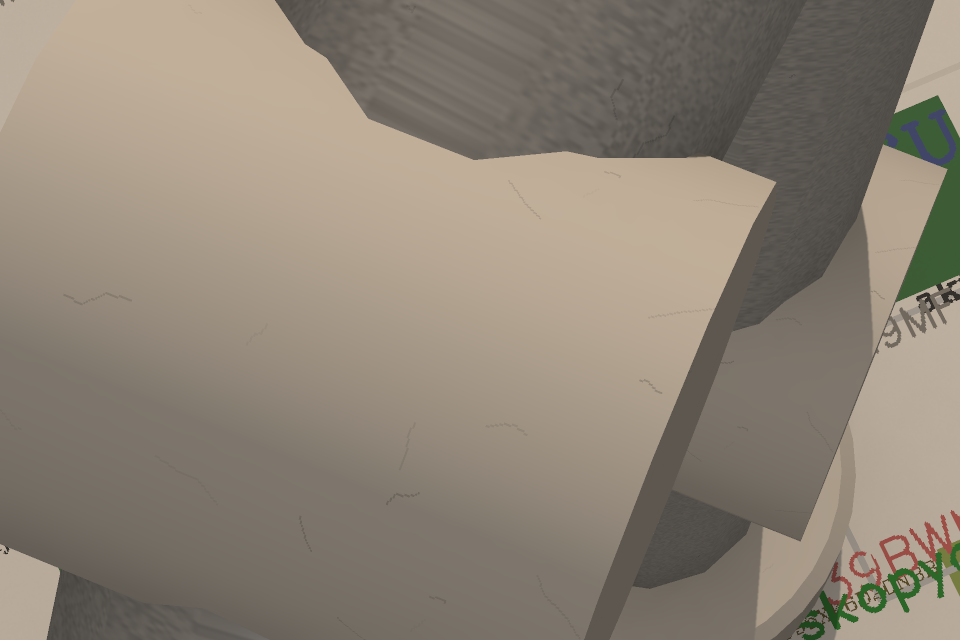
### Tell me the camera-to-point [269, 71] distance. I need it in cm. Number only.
45.0

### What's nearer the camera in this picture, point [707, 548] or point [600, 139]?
point [600, 139]

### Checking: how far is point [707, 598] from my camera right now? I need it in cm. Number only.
88.1

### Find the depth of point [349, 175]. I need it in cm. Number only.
44.0

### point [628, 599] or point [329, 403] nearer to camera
point [329, 403]

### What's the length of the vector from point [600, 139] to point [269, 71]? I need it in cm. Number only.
4.3

